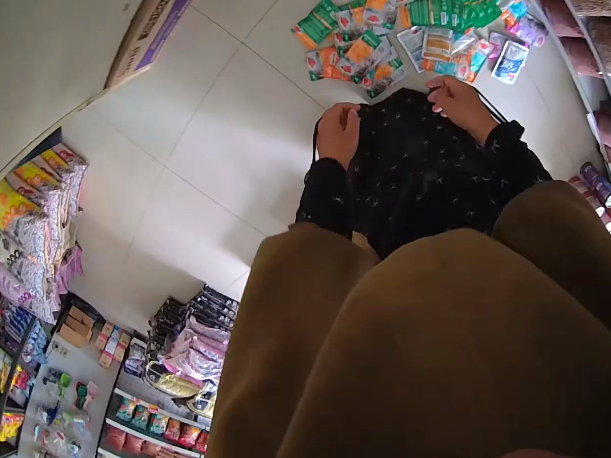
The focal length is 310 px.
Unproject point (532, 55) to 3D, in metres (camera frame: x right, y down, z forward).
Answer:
(0.677, -0.533, 0.630)

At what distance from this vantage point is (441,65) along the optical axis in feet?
2.361

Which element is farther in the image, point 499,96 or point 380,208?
point 499,96

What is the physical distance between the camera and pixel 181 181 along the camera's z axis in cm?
114.4

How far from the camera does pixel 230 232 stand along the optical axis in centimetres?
123.5

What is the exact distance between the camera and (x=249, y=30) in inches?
29.18

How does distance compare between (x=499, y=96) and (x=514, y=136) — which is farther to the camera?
(x=499, y=96)

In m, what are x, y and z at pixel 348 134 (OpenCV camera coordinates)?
(0.064, -0.143, 0.445)

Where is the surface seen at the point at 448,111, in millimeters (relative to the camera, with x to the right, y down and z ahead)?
(206, -172, 389)

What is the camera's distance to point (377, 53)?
740 millimetres

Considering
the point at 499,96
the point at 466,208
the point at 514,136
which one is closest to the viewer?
the point at 514,136

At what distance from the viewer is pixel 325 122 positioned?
451 mm

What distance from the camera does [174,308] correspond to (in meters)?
1.663

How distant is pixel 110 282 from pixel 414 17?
7.640 ft

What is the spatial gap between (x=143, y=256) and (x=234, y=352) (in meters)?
1.543

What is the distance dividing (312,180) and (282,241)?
0.114 meters

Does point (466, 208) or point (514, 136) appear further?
point (466, 208)

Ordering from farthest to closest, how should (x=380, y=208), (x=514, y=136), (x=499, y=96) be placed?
(x=499, y=96) > (x=380, y=208) > (x=514, y=136)

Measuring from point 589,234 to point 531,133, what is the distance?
93.1cm

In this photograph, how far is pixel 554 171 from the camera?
89.5cm

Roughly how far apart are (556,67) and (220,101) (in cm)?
109.4

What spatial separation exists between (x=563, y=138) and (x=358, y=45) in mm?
811

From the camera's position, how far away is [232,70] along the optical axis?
0.832 meters
